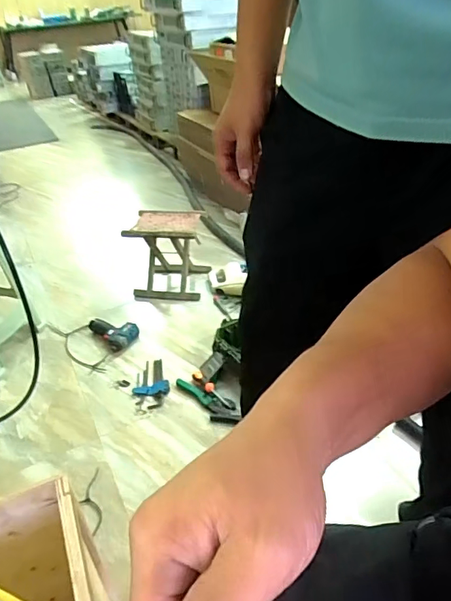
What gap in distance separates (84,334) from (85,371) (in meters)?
0.22

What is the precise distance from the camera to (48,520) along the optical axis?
670 millimetres

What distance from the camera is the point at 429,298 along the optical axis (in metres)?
0.29

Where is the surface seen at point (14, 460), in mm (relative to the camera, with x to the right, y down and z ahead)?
(-584, 445, 1311)

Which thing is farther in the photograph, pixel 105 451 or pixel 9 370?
pixel 9 370

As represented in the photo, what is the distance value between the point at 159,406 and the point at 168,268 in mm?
822

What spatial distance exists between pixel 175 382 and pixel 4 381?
59.2 cm

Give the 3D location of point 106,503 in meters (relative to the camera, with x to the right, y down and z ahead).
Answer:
(-0.289, 0.496, 1.153)

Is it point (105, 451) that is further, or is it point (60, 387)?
point (60, 387)

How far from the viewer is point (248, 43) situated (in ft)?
1.82

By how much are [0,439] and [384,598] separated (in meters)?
1.28

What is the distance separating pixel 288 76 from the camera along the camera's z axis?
54.7cm

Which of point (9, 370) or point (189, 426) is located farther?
point (9, 370)

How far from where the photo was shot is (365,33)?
1.393 ft

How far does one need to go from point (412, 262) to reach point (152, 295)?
5.522ft

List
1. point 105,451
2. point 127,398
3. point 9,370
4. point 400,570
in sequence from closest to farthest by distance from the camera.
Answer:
point 400,570
point 105,451
point 127,398
point 9,370

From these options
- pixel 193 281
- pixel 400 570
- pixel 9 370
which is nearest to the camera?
pixel 400 570

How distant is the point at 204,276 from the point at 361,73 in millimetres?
1641

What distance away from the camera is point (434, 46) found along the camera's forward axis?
1.267ft

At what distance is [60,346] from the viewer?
5.763 feet

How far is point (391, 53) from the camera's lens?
1.328ft

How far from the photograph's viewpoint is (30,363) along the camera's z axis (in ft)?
5.35

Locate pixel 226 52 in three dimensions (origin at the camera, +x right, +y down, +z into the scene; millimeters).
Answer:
(5, -1295, 2470)
